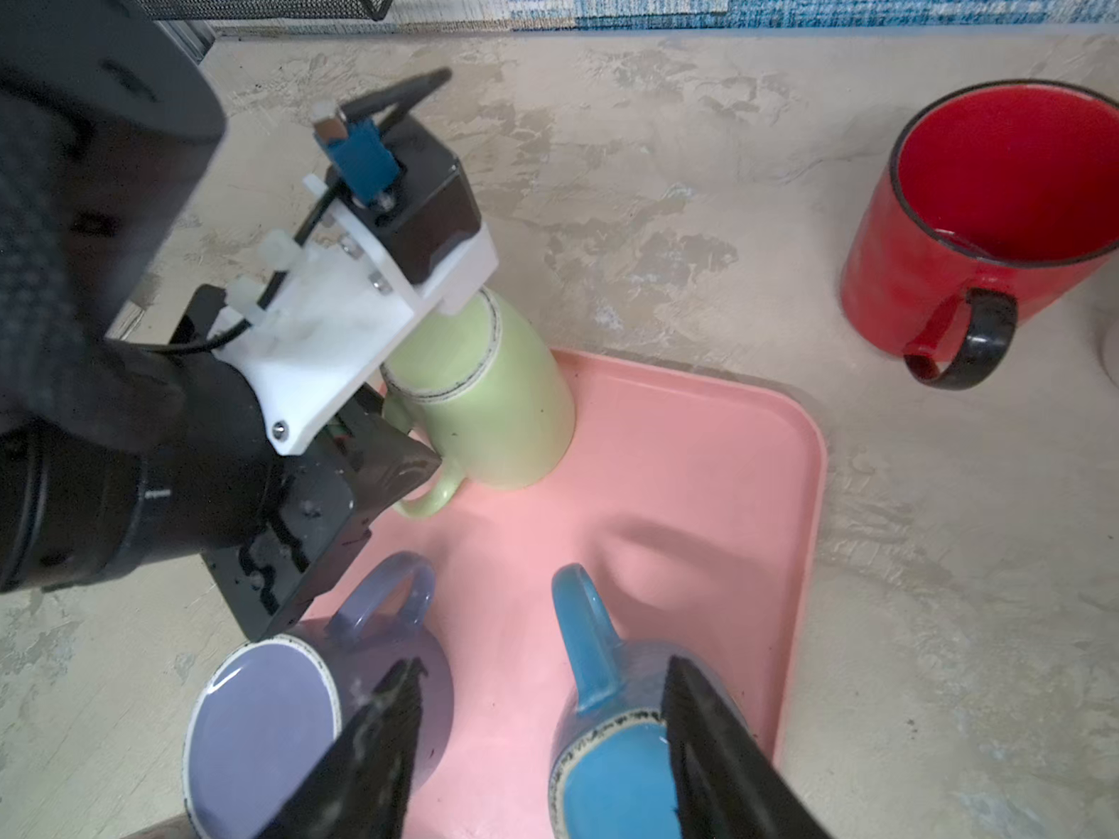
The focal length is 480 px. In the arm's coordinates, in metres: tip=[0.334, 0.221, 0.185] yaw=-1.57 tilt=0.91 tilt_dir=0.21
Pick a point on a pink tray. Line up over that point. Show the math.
Pink tray: pixel (680, 495)
Going straight down, the gripper lands at: (595, 673)
Offset right in the image ≈ 0.038 m
Offset up in the image ≈ 0.078 m
Image right, in the arm's axes = (cos(yaw), sin(yaw)) = (cos(-1.57), sin(-1.57)) = (0.001, -1.000)
Image up, in the arm's axes = (-sin(yaw), cos(yaw)) = (1.000, 0.001)
Move = offset right * image right + offset up * image up = 0.038 * (0.001, -1.000) + 0.078 * (1.000, 0.001) = (0.078, -0.038) m
Goal = tip + move = (0.334, 0.221) + (0.078, -0.038) = (0.412, 0.183) m
Distance to move = sqrt(0.078^2 + (-0.038)^2) = 0.087 m
Lined up before moving (within 0.02 m)? 0.087 >= 0.02, so no
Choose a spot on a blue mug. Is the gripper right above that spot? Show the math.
Blue mug: pixel (614, 800)
Going straight down, the gripper lands at: (595, 673)
Offset right in the image ≈ 0.006 m
Offset up in the image ≈ -0.030 m
Image right, in the arm's axes = (cos(yaw), sin(yaw)) = (cos(-1.57), sin(-1.57)) = (0.001, -1.000)
Image up, in the arm's axes = (-sin(yaw), cos(yaw)) = (1.000, 0.001)
Move = offset right * image right + offset up * image up = 0.006 * (0.001, -1.000) + (-0.030) * (1.000, 0.001) = (-0.030, -0.006) m
Goal = tip + move = (0.334, 0.221) + (-0.030, -0.006) = (0.304, 0.215) m
Distance to move = sqrt((-0.030)^2 + (-0.006)^2) = 0.031 m
Lined up (within 0.02 m)? 0.031 >= 0.02, so no
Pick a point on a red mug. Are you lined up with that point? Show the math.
Red mug: pixel (1022, 182)
Going straight down, the gripper lands at: (595, 673)
Offset right in the image ≈ 0.206 m
Offset up in the image ≈ 0.193 m
Image right, in the arm's axes = (cos(yaw), sin(yaw)) = (cos(-1.57), sin(-1.57)) = (0.001, -1.000)
Image up, in the arm's axes = (-sin(yaw), cos(yaw)) = (1.000, 0.001)
Move = offset right * image right + offset up * image up = 0.206 * (0.001, -1.000) + 0.193 * (1.000, 0.001) = (0.193, -0.206) m
Goal = tip + move = (0.334, 0.221) + (0.193, -0.206) = (0.527, 0.015) m
Distance to move = sqrt(0.193^2 + (-0.206)^2) = 0.282 m
Lined up (within 0.02 m)? 0.282 >= 0.02, so no
